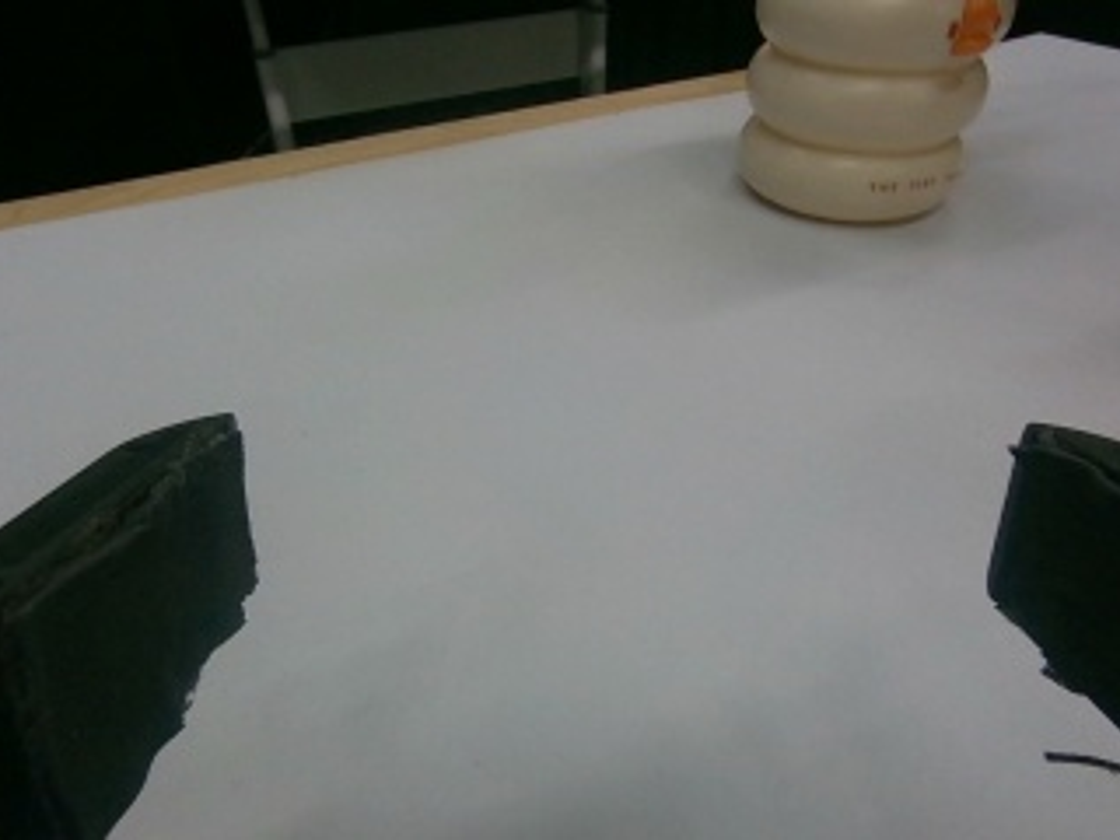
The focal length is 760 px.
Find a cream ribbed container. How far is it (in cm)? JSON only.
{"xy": [866, 82], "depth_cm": 30.8}
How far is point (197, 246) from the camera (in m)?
0.34
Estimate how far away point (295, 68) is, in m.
1.60
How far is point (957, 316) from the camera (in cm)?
28.5
